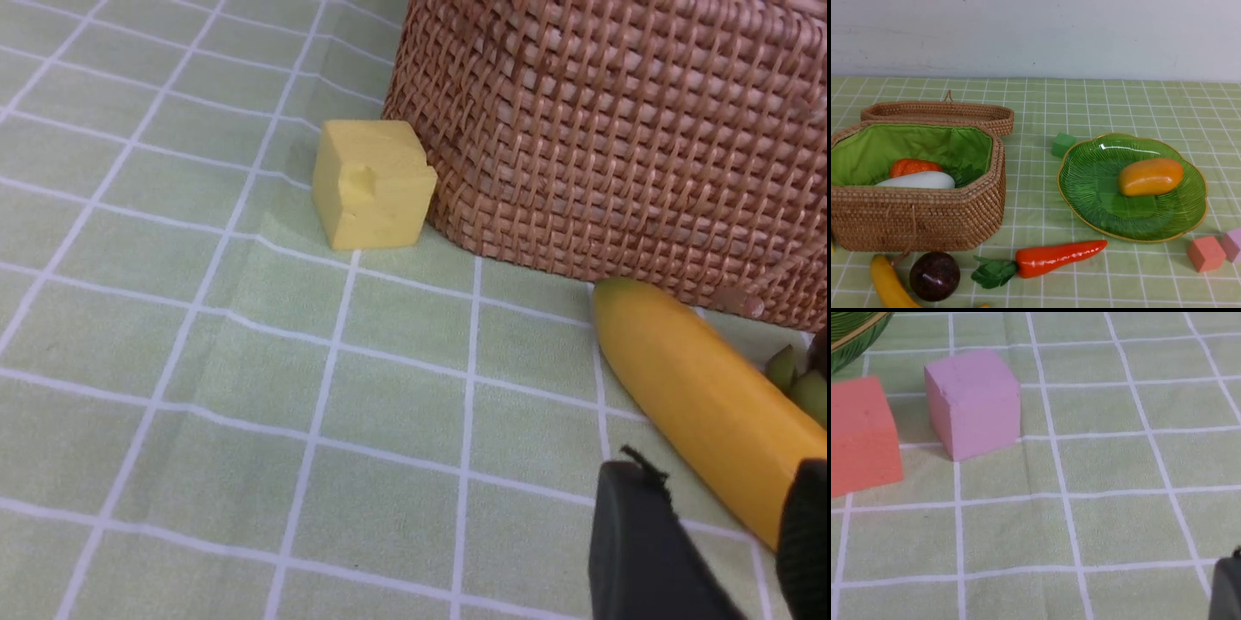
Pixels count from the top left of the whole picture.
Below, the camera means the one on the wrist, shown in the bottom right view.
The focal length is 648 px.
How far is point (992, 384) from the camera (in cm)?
29.4
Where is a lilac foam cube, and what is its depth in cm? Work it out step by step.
Location: (973, 401)
Edge pixels: (960, 354), (990, 452)
Size in the image = √((990 − 960)² + (452 − 354)²) = 102 px
Actual size ≈ 4.8 cm
Distance from the camera = focal length × actual size / size in the image = 648 × 4.8 / 102 = 30.5 cm
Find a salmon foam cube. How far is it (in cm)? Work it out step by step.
Location: (851, 434)
Edge pixels: (840, 382), (866, 488)
Size in the image = √((866 − 840)² + (488 − 382)²) = 109 px
Actual size ≈ 4.9 cm
Distance from the camera = focal length × actual size / size in the image = 648 × 4.9 / 109 = 29.1 cm
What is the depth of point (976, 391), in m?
0.290
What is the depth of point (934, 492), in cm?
29.3
